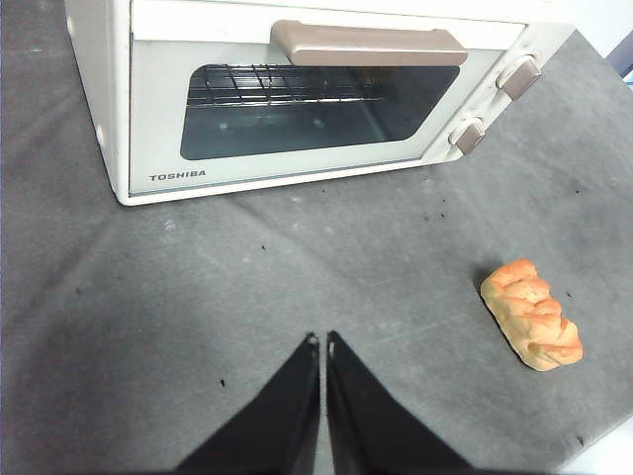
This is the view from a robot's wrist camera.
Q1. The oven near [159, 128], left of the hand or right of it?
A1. left

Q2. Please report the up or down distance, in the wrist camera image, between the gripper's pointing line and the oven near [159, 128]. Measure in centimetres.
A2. up 3.7cm

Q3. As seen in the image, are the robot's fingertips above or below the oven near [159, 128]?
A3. below

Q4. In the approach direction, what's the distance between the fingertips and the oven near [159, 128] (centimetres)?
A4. about 17.5cm

